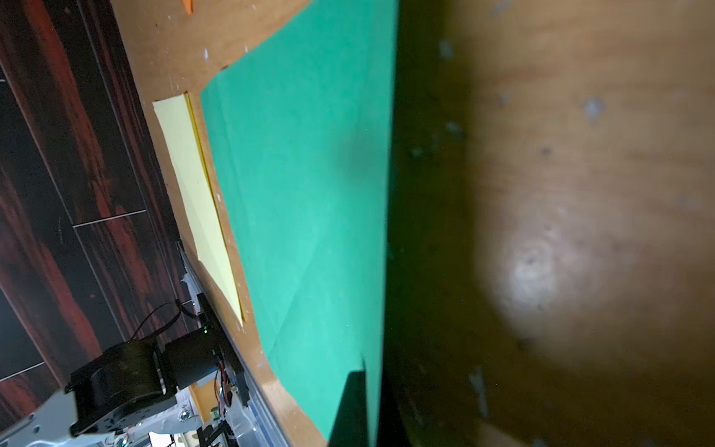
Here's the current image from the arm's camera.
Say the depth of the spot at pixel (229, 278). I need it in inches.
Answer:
10.4
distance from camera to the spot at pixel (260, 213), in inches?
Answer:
5.8
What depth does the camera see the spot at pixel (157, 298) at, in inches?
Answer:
25.9
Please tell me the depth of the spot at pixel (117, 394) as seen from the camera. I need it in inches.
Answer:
12.3
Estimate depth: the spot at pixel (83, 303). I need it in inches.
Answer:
22.5
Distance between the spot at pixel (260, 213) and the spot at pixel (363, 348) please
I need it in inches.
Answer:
3.4
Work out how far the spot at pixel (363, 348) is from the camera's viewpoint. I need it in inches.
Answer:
3.8
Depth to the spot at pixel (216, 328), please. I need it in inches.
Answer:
15.9
